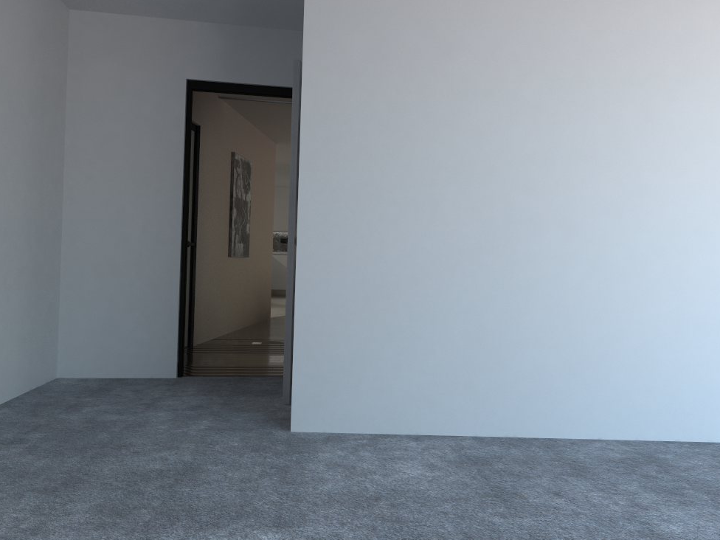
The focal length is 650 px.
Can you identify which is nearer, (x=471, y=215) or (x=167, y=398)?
(x=471, y=215)

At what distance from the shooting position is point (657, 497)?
235cm

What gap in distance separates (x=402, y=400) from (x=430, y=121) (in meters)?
1.40

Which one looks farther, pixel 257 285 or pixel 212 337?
pixel 257 285

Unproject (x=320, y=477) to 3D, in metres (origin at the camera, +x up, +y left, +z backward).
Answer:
(-0.82, 0.15, -2.60)

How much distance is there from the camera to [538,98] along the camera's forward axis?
316 centimetres

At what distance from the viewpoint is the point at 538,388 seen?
125 inches

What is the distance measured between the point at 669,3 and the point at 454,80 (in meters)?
1.16

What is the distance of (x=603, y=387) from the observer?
3.15 meters

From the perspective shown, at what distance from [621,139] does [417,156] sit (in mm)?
1029

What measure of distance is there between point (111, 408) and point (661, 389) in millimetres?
2947

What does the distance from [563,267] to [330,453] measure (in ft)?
4.69

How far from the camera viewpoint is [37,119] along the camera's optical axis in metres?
4.19

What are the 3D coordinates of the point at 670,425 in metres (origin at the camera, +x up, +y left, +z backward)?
(-0.78, -1.55, -3.12)

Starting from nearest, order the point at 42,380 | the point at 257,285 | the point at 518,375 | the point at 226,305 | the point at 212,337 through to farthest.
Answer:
1. the point at 518,375
2. the point at 42,380
3. the point at 212,337
4. the point at 226,305
5. the point at 257,285

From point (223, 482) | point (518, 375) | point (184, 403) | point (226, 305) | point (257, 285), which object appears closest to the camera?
point (223, 482)

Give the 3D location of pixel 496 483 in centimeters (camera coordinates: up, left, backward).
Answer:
(-84, -54, -252)

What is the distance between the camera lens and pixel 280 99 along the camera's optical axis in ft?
22.3

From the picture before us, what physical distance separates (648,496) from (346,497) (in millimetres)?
1139

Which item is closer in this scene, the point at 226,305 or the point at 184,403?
the point at 184,403

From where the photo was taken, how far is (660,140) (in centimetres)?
311

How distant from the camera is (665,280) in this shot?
3117 millimetres

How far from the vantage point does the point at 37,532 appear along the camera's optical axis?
83.2 inches
